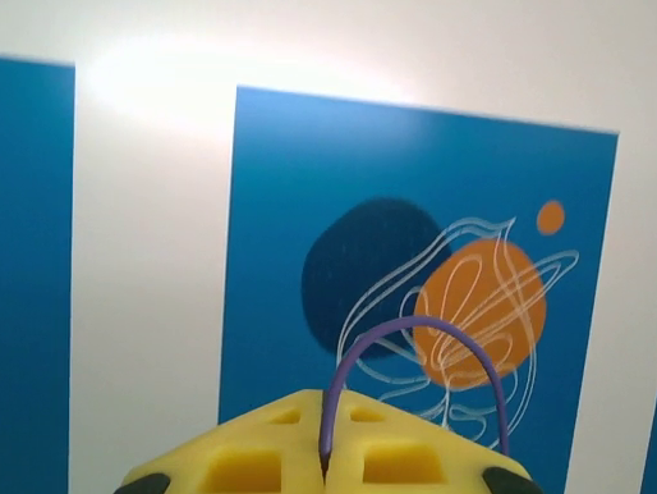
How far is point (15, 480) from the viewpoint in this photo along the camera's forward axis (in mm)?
412

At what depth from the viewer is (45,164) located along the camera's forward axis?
37.9 cm

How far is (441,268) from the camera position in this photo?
505mm

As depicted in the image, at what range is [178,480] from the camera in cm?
6.4

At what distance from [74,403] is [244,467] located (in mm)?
407

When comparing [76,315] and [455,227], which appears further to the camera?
[455,227]

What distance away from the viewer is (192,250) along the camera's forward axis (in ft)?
1.395

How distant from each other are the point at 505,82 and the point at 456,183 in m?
0.111

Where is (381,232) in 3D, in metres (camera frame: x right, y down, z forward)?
(0.050, -0.014, 0.478)

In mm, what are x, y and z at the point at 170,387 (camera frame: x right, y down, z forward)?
(-138, 122, 440)

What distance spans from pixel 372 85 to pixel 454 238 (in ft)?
0.561

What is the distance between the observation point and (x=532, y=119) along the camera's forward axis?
1.671 ft

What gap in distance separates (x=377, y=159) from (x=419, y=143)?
46 millimetres

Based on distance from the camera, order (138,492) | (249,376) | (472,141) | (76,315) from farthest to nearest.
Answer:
1. (472,141)
2. (249,376)
3. (76,315)
4. (138,492)

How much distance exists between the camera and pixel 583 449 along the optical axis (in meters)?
0.611

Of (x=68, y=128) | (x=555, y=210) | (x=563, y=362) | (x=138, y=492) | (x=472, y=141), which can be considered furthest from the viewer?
(x=563, y=362)

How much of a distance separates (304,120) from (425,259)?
0.179 meters

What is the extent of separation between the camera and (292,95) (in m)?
0.429

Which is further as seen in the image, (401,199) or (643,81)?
(643,81)

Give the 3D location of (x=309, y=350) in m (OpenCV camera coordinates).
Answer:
(-0.017, 0.096, 0.475)

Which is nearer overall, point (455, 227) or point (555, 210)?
point (455, 227)

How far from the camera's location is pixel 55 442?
1.367 ft

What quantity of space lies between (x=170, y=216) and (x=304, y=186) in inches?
4.66
